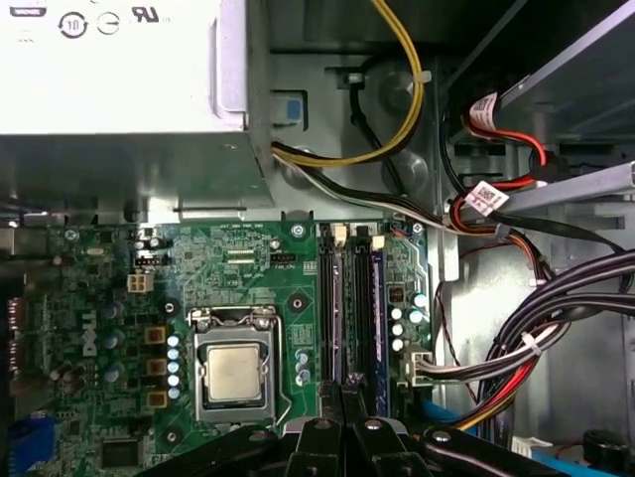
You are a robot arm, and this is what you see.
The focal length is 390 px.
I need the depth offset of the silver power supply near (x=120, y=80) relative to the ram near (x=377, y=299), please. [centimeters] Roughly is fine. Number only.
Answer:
-13
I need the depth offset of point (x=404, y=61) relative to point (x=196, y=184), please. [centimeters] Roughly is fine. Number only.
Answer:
9
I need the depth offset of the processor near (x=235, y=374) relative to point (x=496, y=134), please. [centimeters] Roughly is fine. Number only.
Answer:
4
